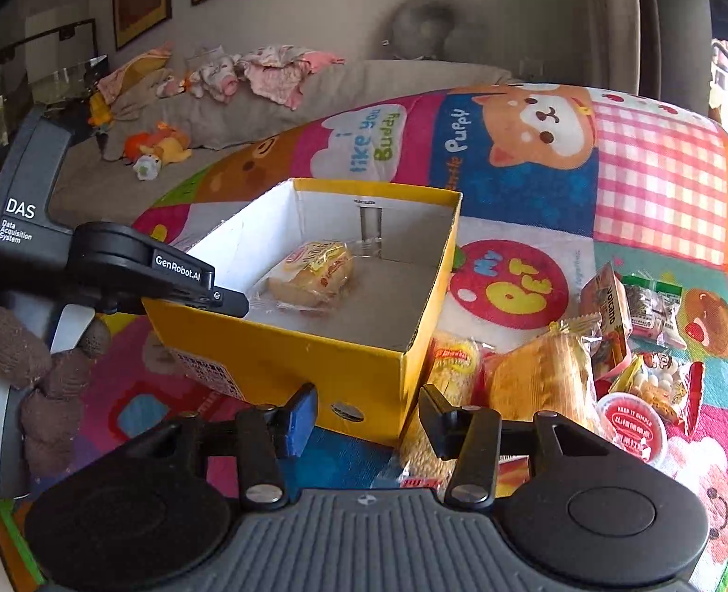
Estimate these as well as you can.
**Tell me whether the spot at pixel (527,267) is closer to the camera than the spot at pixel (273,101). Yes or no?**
Yes

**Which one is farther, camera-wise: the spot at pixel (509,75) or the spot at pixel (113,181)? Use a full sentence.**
From the camera's viewpoint, the farther of the spot at pixel (509,75) and the spot at pixel (113,181) is the spot at pixel (113,181).

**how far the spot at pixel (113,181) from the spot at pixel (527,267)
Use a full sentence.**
The straight-line distance between the spot at pixel (113,181) and the spot at pixel (527,267) is 1.584 m.

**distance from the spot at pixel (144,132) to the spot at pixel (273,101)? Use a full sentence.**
Measured point to point, the spot at pixel (144,132) and the spot at pixel (273,101) are 0.809 m apart.

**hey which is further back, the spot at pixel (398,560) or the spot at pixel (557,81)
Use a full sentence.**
Depth comparison of the spot at pixel (398,560) and the spot at pixel (557,81): the farther is the spot at pixel (557,81).

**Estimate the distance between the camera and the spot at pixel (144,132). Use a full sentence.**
Measured from the camera, the spot at pixel (144,132) is 1.353 m away.

